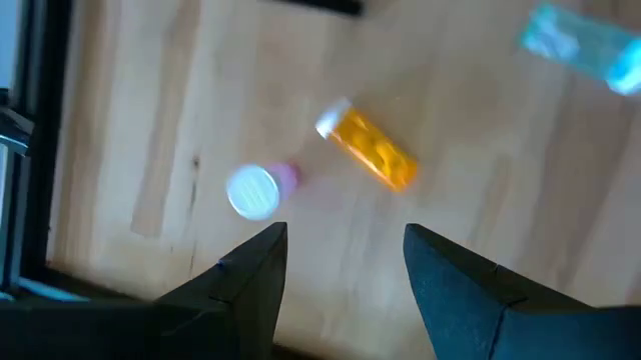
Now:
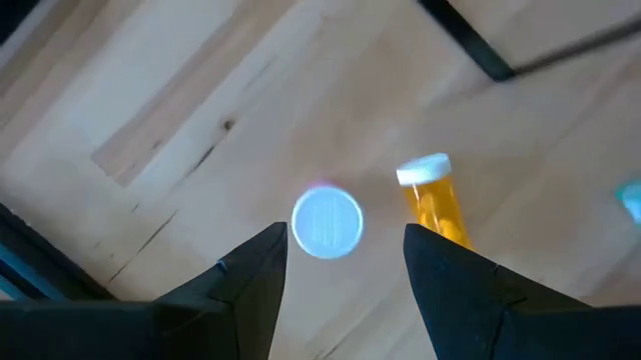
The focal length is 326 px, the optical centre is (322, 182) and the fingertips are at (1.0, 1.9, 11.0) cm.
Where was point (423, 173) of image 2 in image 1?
[328, 121]
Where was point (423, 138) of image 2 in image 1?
[330, 93]
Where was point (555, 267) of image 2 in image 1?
[500, 137]
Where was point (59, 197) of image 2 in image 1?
[127, 265]
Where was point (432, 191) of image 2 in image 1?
[356, 129]
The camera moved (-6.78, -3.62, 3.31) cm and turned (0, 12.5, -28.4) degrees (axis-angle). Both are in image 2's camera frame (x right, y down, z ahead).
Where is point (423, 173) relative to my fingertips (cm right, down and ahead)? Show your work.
In image 1: (328, 121)
Lens distortion: small
With the camera's turn undone = (328, 121) rotated by (0, -12.5, 28.4) degrees = (288, 113)
Parallax in x = 288 - 423 = -135 px
Pixels from centre = 288 - 322 = -34 px
Depth = (focal length * move right - pixels from centre * move ahead) / parallax = (326 * (-6.78) - (-34) * 3.31) / (-135) = (-2210.28 - (-112.54)) / (-135) = -2097.74 / (-135) = 15.5 cm
Right of the camera = (x - centre x) * depth / focal length = (423 - 322) * 15.5 / 326 = 4.8 cm
Down from the camera = (y - centre y) * depth / focal length = (173 - 182) * 15.5 / 326 = -0.4 cm
From the fingertips = (right, down, depth) - fingertips = (4.8, -0.4, 15.5) - (1.0, 1.9, 11.0) = (3.8, -2.3, 4.5) cm
Between the fingers? no
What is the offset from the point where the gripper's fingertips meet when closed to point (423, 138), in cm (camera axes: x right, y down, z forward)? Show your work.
In image 1: (330, 93)
Lens distortion: small
With the camera's turn undone = (330, 93) rotated by (0, -12.5, 28.4) degrees = (303, 90)
Parallax in x = 303 - 423 = -120 px
Pixels from centre = 303 - 322 = -19 px
Depth = (focal length * move right - pixels from centre * move ahead) / parallax = (326 * (-6.78) - (-19) * 3.31) / (-120) = (-2210.28 - (-62.89)) / (-120) = -2147.39 / (-120) = 17.9 cm
Right of the camera = (x - centre x) * depth / focal length = (423 - 322) * 17.9 / 326 = 5.5 cm
Down from the camera = (y - centre y) * depth / focal length = (138 - 182) * 17.9 / 326 = -2.4 cm
From the fingertips = (right, down, depth) - fingertips = (5.5, -2.4, 17.9) - (1.0, 1.9, 11.0) = (4.5, -4.3, 6.9) cm
Between the fingers? no
